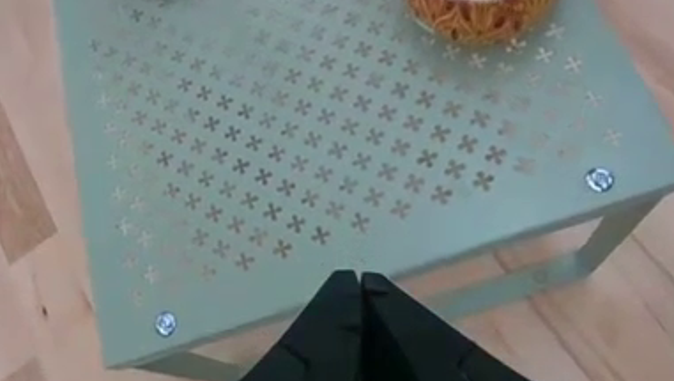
Input: Quick one: depth of the spot at x=174, y=112? Use cm.
Output: 25.1
Input: Tell me the distance between the camera and the spot at x=260, y=243. Use cm.
Output: 22.5
Input: Camera-to-spot at x=444, y=303 range? Use cm.
Output: 35.2
Input: Camera-to-spot at x=252, y=339 range? Use cm.
Output: 36.7
Input: Work out how far the spot at x=174, y=112 is from the spot at x=260, y=243. Use cm.
Output: 7.5
